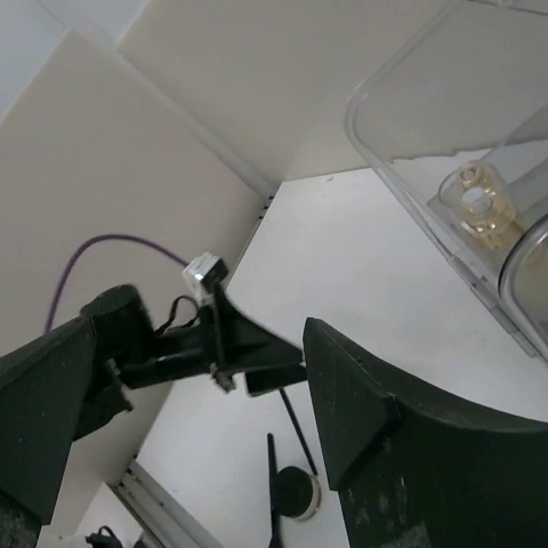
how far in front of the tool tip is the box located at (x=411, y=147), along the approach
12.2 in
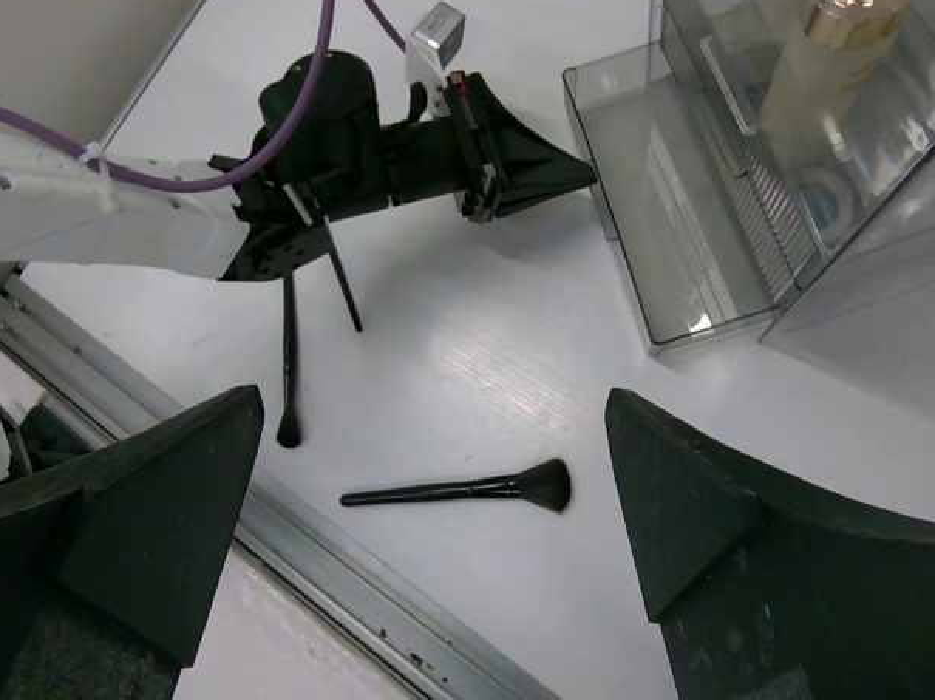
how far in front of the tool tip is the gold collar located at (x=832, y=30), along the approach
7.6 in
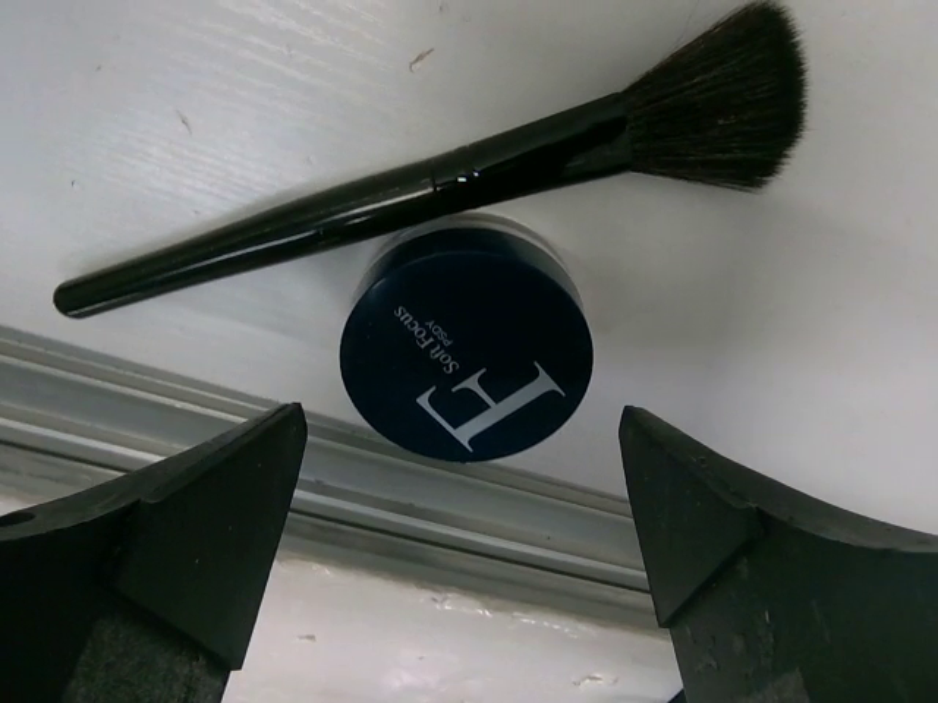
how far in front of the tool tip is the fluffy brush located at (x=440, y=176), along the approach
1.4 in
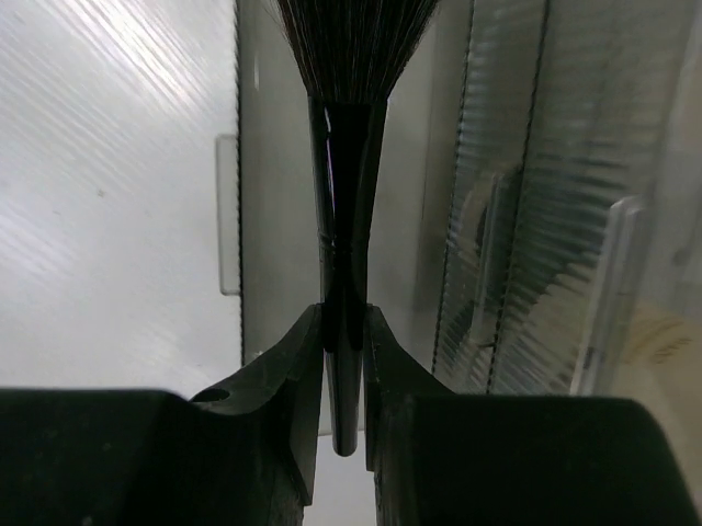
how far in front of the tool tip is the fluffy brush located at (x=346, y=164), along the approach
0.3 in
